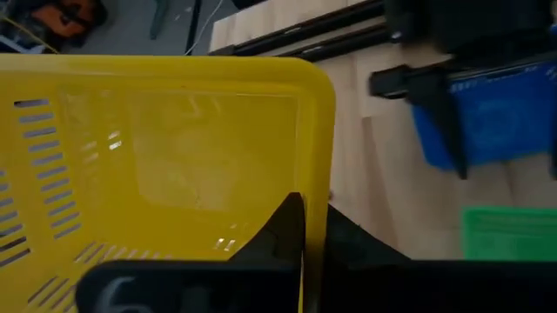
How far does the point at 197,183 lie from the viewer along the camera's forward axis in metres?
0.197

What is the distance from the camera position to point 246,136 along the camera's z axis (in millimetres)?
182

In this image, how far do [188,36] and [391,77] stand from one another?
7.205 feet

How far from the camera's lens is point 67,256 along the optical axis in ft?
0.617

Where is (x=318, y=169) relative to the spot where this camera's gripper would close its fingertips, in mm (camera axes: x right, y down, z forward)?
(-1, -17, -39)

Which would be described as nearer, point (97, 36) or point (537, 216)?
point (537, 216)

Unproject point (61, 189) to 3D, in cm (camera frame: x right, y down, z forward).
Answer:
(-14.7, 2.1, 18.7)

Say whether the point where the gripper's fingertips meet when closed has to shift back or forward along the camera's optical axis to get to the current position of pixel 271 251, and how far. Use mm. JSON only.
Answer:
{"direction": "back", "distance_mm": 47}

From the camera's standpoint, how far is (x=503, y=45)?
200 millimetres

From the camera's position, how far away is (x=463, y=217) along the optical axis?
0.918ft

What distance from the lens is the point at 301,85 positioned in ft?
0.223

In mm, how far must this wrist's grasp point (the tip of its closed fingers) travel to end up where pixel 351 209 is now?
242

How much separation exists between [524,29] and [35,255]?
34.2 centimetres

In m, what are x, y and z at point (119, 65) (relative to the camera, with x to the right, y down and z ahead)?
(-0.044, -0.026, 0.076)

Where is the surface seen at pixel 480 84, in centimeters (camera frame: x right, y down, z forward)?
(16.6, -6.2, 23.0)

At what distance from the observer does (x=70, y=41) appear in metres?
2.937

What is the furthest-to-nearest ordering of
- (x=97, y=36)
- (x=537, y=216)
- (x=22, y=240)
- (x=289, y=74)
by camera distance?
(x=97, y=36) → (x=537, y=216) → (x=22, y=240) → (x=289, y=74)

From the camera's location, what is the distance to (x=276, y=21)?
1.604 ft

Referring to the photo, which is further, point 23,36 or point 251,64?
point 23,36

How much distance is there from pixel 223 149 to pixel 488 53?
208 mm

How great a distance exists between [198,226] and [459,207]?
10.24 inches

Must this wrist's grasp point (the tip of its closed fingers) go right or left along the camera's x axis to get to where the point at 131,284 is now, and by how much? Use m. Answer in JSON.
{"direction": "left", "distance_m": 0.028}

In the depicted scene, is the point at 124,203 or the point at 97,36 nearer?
the point at 124,203

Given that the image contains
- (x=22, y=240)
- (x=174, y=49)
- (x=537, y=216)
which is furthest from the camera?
(x=174, y=49)

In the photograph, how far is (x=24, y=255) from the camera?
0.169 m

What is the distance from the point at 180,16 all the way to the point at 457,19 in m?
2.503

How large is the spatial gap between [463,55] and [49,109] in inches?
11.61
